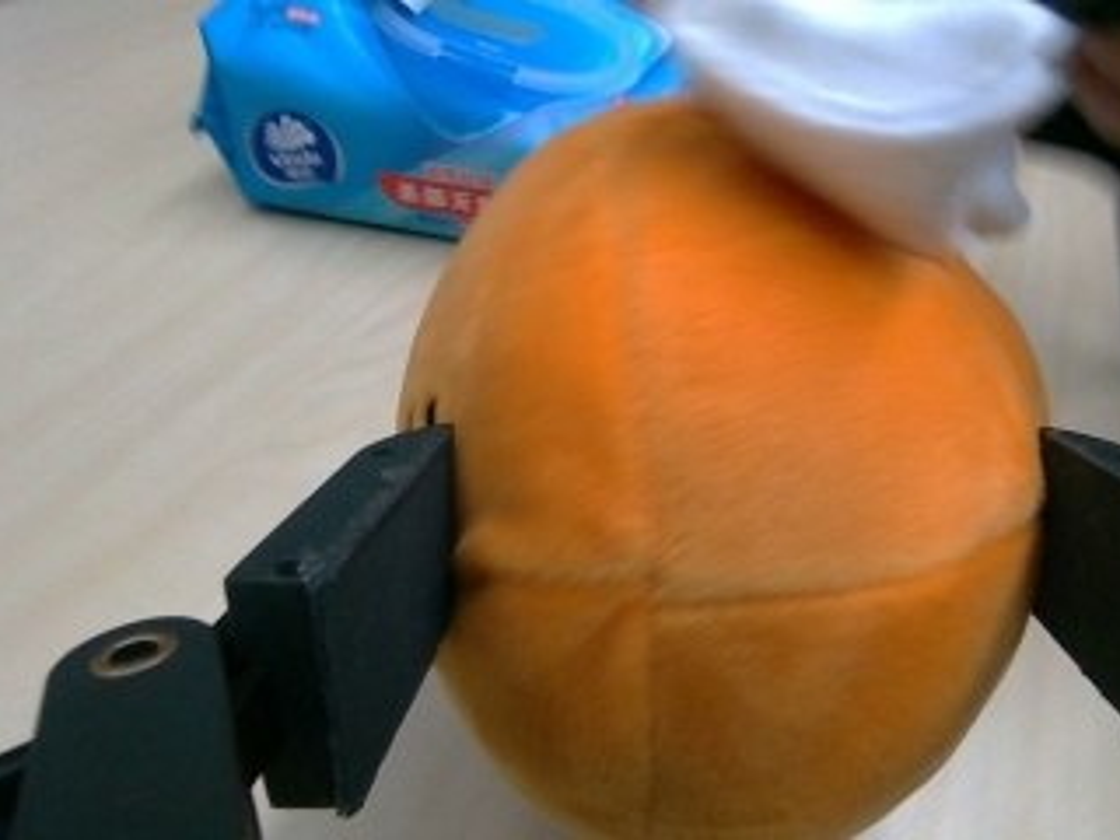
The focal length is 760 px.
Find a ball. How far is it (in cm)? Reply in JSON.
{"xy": [722, 474], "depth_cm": 7.2}
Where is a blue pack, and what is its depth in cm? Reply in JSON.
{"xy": [442, 106], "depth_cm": 25.1}
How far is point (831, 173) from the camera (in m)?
0.076
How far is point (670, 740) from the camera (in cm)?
7.4
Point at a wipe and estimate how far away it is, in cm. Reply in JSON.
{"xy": [880, 96], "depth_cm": 7.2}
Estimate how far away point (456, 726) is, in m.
0.166
